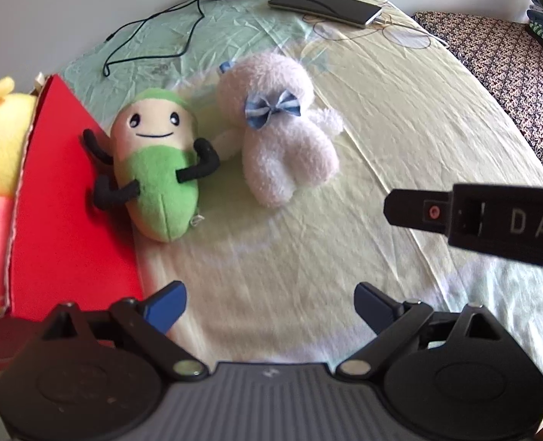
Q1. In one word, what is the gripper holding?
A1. Nothing

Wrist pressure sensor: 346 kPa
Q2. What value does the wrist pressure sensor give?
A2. 346 kPa

Q3. Could you estimate how far the green bean plush @ <155, 170> is from the camera in cm?
A3. 18.8 centimetres

Q4. distance from camera to the pink plush @ <283, 145> in cm?
A4. 20.0 centimetres

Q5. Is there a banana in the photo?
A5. No, there is no banana in view.

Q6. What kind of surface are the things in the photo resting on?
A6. They are on a surface covered with a pale, wrinkled cloth.

Q7. From the camera, how far is the surface at <343, 45> in cm?
A7. 29.4 centimetres

Q8. What depth does the camera see the red box @ <69, 206> at in cm?
A8. 15.3 centimetres

